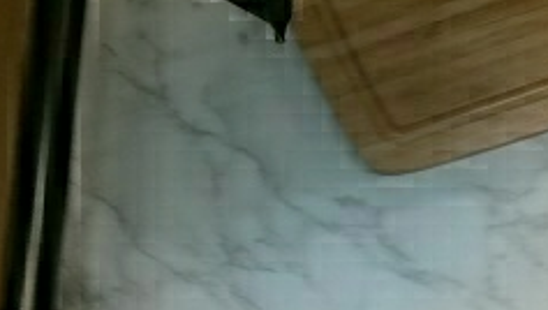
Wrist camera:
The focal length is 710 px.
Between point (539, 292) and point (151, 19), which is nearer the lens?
That's point (539, 292).
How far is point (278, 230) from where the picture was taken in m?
Somewhere near 0.391 m.
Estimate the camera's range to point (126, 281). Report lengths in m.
It's about 0.406 m away.
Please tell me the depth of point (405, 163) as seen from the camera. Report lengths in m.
0.367 m, roughly.
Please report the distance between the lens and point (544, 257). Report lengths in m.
Somewhere near 0.362 m.
